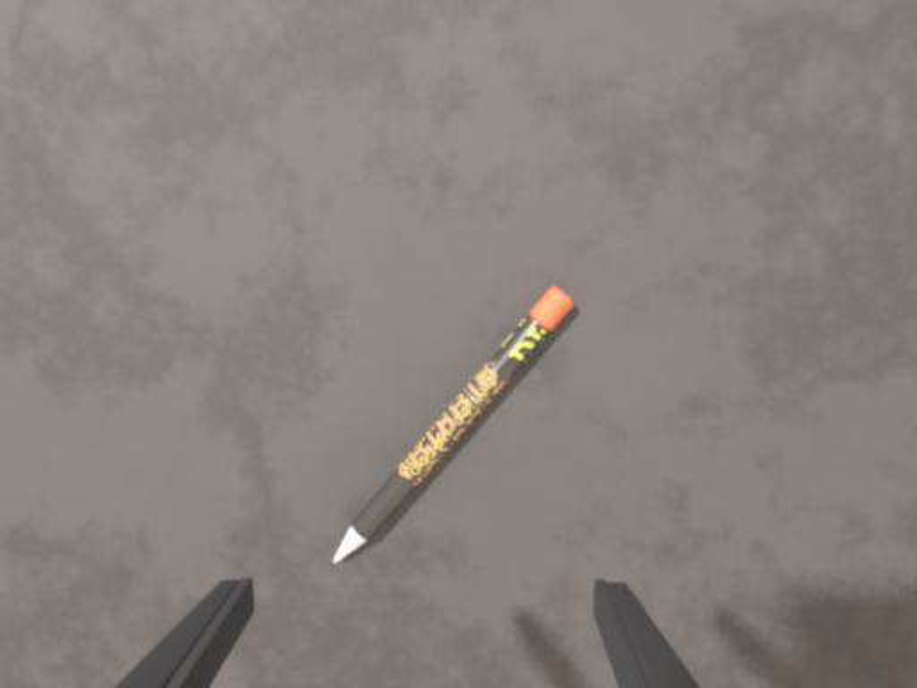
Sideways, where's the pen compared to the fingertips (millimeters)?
right 5

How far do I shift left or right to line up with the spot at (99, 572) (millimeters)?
left 155

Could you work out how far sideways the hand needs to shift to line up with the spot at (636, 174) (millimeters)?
right 72

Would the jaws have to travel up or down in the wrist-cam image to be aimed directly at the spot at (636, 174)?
up

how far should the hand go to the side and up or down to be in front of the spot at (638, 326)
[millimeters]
right 75 and up 40

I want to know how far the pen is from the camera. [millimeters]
247

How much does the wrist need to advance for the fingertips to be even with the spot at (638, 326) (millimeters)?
125

